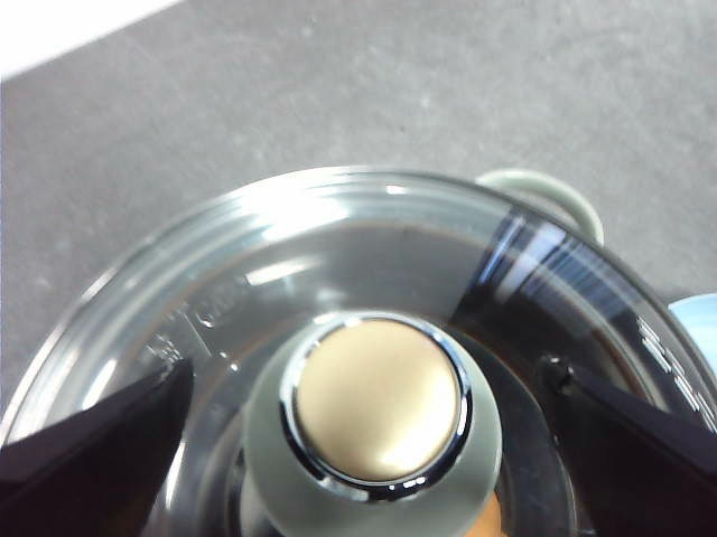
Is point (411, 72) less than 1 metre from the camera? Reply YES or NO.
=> YES.
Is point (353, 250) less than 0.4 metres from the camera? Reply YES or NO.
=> YES.
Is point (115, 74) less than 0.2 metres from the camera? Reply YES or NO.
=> NO.
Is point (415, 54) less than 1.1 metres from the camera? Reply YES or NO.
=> YES.
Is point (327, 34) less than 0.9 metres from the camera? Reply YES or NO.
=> YES.
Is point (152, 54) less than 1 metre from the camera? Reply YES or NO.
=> YES.
